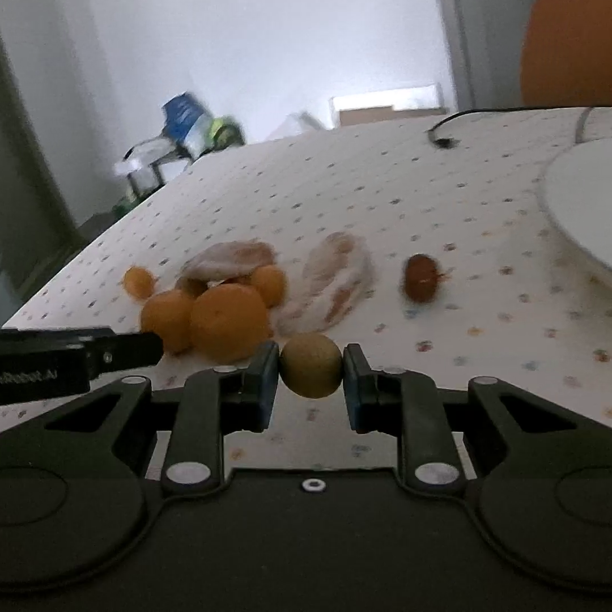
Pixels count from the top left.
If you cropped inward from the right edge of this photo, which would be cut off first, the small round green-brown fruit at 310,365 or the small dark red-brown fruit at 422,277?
the small dark red-brown fruit
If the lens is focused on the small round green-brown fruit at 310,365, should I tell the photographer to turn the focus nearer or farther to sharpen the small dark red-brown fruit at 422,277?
farther
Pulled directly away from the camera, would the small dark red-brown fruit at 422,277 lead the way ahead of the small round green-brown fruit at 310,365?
yes
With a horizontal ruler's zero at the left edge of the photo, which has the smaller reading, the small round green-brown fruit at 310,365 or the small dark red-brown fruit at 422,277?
the small round green-brown fruit
